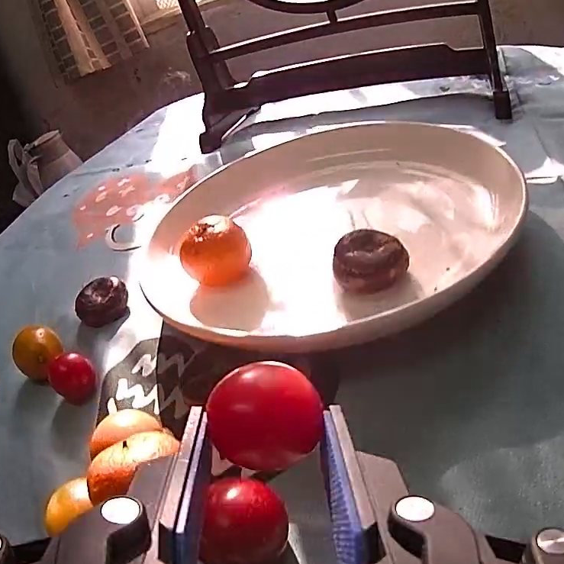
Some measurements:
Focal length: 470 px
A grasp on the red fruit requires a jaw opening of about 0.03 m.
